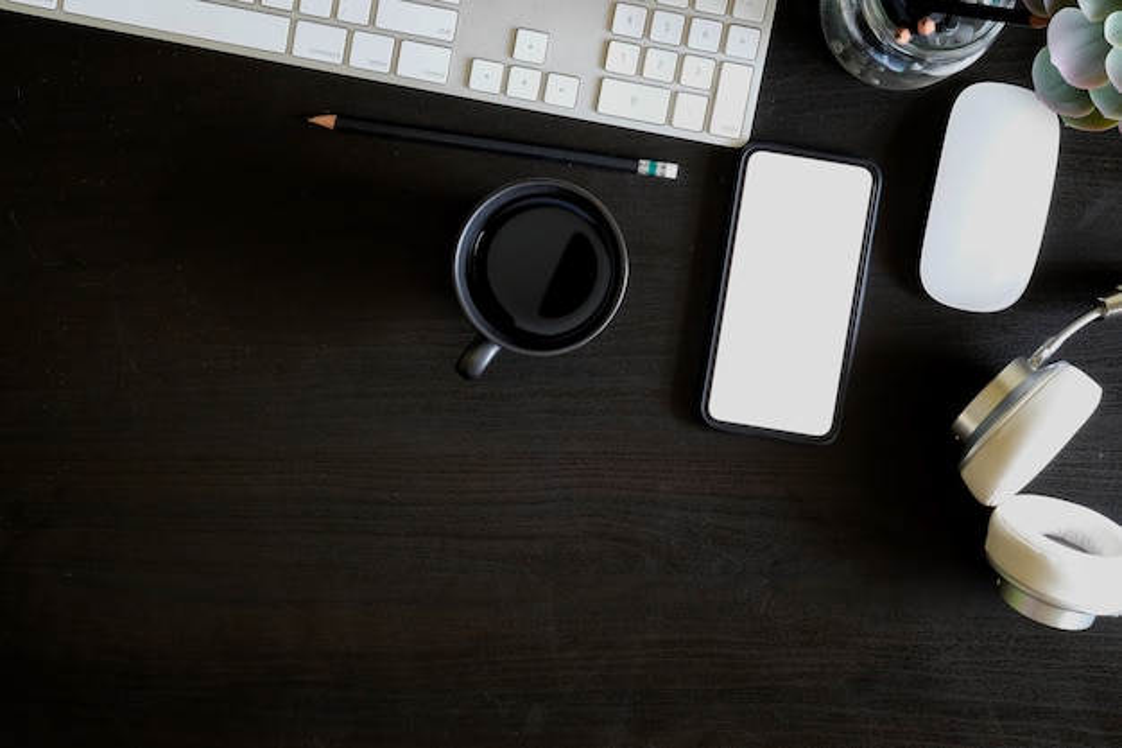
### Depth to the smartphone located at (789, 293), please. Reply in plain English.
The distance between the lens and the smartphone located at (789, 293) is 79.5 cm.

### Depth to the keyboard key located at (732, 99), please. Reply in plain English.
The distance between the lens and the keyboard key located at (732, 99) is 78.0 cm.

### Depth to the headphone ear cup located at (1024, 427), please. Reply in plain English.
The distance between the lens and the headphone ear cup located at (1024, 427) is 76.0 cm.

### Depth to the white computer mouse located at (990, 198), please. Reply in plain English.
The distance between the lens and the white computer mouse located at (990, 198) is 78.9 cm.

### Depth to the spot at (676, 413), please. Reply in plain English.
The distance between the lens and the spot at (676, 413) is 80.5 cm.

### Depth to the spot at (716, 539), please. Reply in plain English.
The distance between the lens and the spot at (716, 539) is 81.3 cm.

